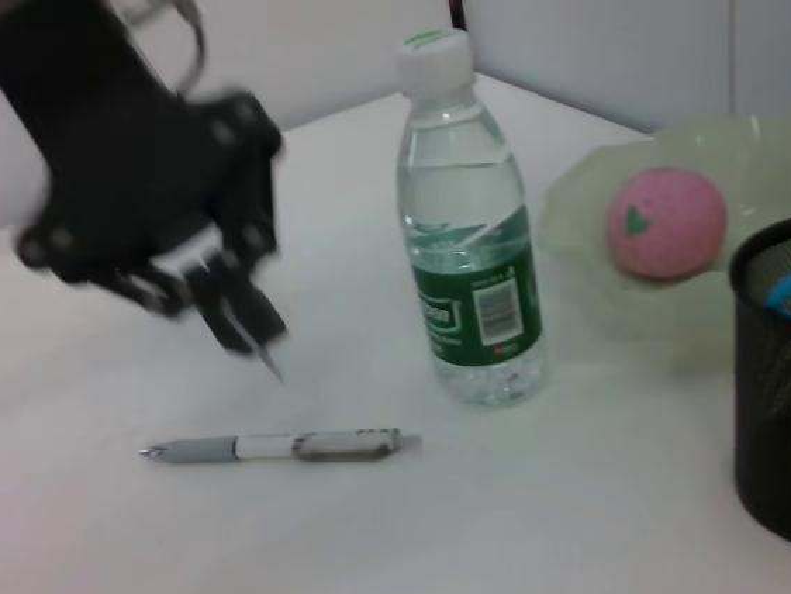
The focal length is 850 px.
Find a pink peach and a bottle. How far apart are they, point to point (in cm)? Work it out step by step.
Pink peach: at (666, 223), depth ≈ 47.3 cm
Bottle: at (467, 234), depth ≈ 37.8 cm
Gap across the image ≈ 11.2 cm
Depth gap = 47.3 - 37.8 = 9.5 cm
Straight-line distance = √(gap across the image² + depth gap²) = √(11.2² + 9.5²) = 14.7 cm
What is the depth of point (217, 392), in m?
0.496
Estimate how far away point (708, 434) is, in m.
0.393
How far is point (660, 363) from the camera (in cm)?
44.2
